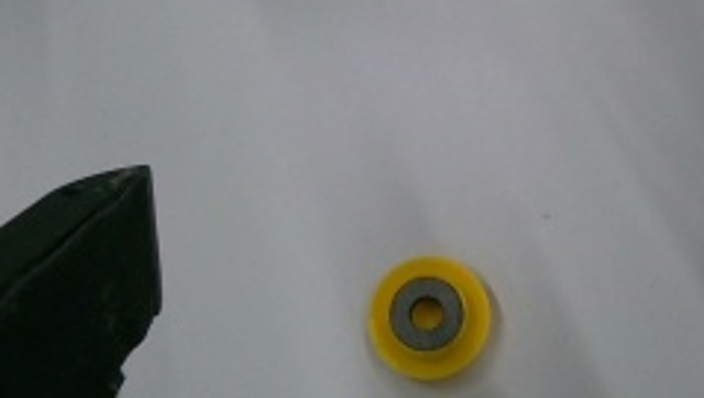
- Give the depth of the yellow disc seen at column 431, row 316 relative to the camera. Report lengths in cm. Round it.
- 16 cm
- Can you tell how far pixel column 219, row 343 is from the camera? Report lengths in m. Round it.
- 0.17 m
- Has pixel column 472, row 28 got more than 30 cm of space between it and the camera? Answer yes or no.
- no
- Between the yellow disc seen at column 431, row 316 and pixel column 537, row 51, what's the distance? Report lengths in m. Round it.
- 0.09 m
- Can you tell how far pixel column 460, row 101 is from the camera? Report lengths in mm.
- 186 mm
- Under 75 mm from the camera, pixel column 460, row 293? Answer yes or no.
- no
